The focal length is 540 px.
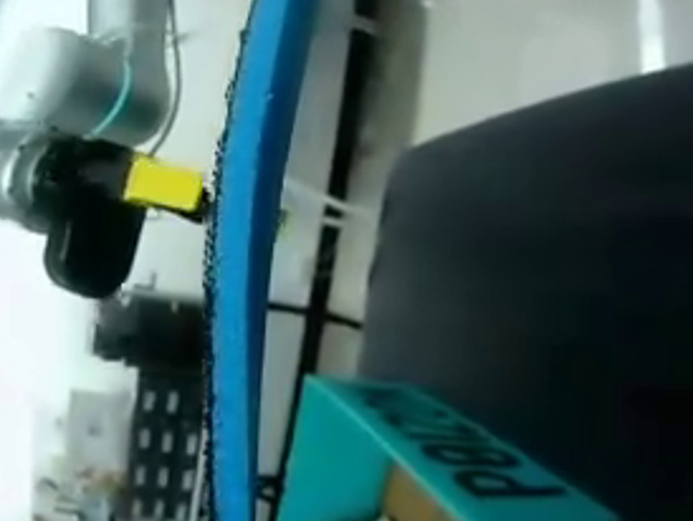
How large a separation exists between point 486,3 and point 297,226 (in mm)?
1746

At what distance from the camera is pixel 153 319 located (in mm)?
2526

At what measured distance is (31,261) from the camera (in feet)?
8.873

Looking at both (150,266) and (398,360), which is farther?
(150,266)

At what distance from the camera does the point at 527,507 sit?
350mm

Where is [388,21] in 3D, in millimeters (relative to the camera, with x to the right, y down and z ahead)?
(315, -1513, 3138)

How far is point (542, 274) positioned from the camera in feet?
1.724

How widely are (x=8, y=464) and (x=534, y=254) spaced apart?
3.341m

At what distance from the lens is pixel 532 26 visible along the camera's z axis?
1.819 m

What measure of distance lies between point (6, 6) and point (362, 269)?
2.786m

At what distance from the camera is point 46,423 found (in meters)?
2.730

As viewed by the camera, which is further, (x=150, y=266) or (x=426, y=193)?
(x=150, y=266)

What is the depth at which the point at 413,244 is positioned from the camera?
808 mm

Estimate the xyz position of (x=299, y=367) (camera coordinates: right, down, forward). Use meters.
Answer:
(-0.290, 0.672, 3.293)

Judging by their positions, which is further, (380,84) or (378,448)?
(380,84)

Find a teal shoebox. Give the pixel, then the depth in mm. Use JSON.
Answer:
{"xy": [496, 507], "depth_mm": 339}

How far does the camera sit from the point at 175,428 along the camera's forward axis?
2582 mm

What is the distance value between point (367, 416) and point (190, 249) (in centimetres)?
261.5
